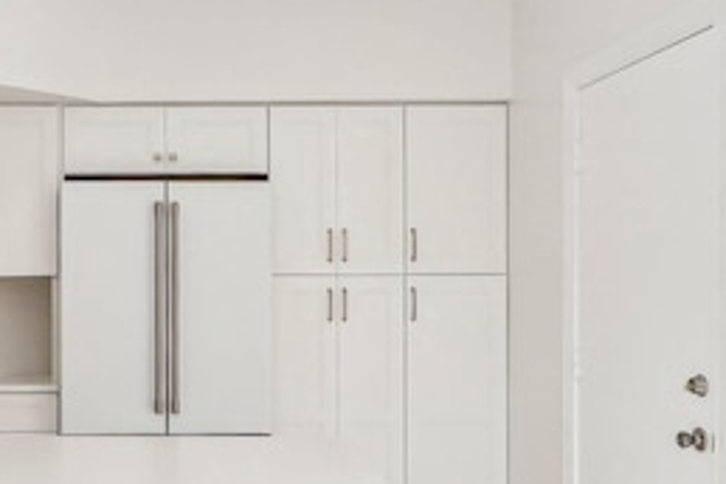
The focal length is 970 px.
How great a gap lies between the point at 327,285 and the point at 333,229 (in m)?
0.25

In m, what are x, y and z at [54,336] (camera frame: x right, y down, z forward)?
(-1.39, 0.43, 4.19)

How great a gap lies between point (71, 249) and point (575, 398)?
2048mm

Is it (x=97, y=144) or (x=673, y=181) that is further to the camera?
(x=97, y=144)

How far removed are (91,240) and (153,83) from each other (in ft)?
2.43

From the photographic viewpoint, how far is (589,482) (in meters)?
3.56

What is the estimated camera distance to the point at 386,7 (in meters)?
4.33

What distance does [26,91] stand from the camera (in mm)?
3842

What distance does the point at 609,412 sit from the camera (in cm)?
341

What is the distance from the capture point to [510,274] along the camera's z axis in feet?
14.4

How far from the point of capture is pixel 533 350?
411cm

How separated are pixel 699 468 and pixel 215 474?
1438 mm

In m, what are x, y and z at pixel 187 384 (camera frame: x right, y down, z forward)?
(-0.74, 0.60, 4.01)

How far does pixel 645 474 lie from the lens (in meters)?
3.16

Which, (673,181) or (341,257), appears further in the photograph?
(341,257)

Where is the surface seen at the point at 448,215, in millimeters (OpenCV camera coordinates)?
(349, -111, 4385)

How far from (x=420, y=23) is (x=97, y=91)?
1422 millimetres

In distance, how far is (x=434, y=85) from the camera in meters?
4.34

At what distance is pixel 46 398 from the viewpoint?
3983 mm

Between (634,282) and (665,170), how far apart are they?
38 cm

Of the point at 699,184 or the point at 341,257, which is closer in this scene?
the point at 699,184
